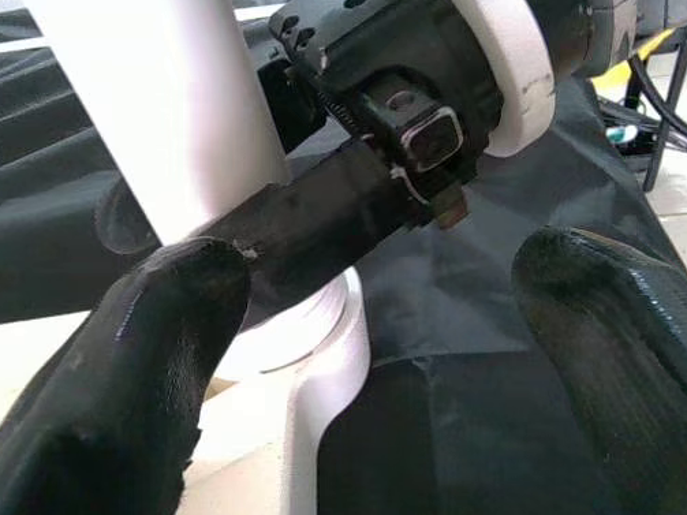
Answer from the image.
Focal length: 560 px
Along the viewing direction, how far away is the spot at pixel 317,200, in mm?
The depth is 128mm.
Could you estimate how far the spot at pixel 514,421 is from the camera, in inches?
8in.
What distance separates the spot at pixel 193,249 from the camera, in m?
Estimated at 0.09m.
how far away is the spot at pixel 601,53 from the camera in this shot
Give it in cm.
About 14cm.
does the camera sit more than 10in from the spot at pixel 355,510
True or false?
false
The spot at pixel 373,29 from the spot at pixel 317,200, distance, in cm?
approx 4cm
